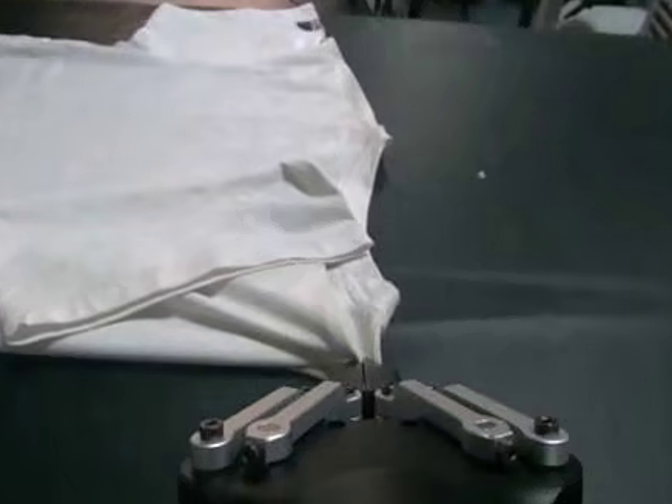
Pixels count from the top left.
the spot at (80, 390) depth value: 22.3 cm
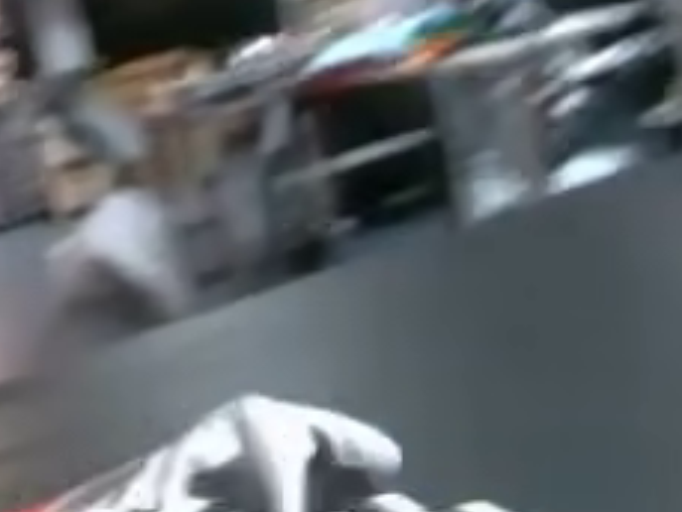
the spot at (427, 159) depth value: 432.0 cm
